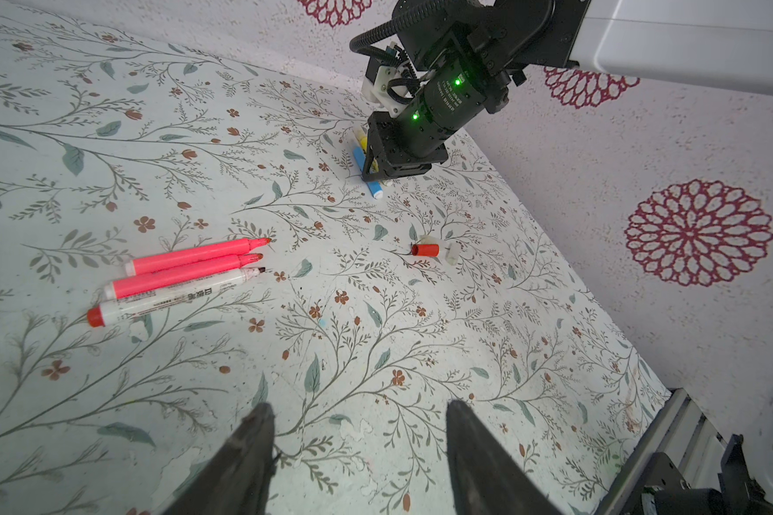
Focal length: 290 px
Prompt: Is the white pen near (129, 307) right of the gripper or left of it?
Response: Left.

Prompt: fingertips to the pinkish-red pen near (141, 283) under 120 mm?
Response: No.

Prompt: Does the red cap near (94, 314) sit on the left-hand side of the gripper in this picture?
Response: Yes.

